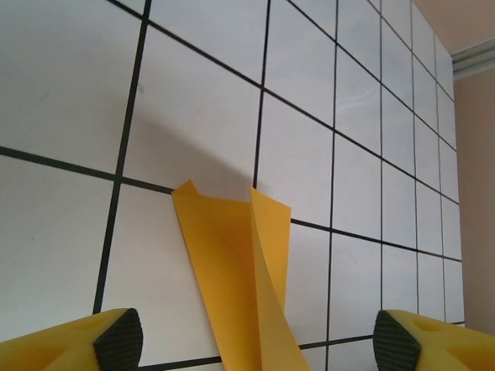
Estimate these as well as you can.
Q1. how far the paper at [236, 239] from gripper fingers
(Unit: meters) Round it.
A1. The fingertips are 0.14 m from the paper at [236, 239].

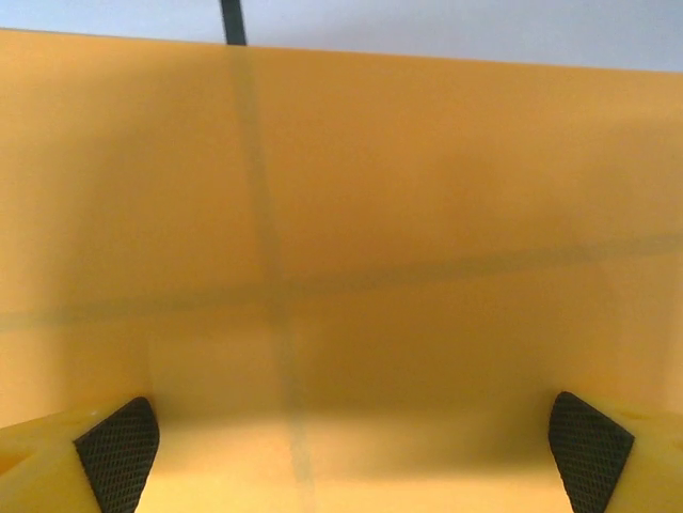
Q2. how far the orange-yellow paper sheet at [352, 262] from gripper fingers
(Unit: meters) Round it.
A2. The fingertips are 0.03 m from the orange-yellow paper sheet at [352, 262].

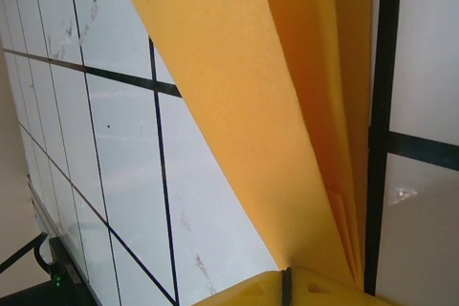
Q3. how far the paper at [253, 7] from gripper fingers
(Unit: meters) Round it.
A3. The fingertips are 0.07 m from the paper at [253, 7].

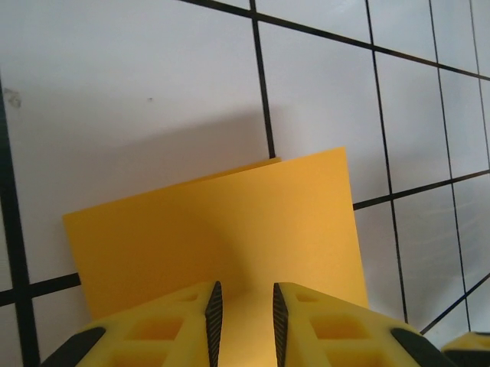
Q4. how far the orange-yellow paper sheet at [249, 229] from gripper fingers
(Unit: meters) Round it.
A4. The fingertips are 0.02 m from the orange-yellow paper sheet at [249, 229].

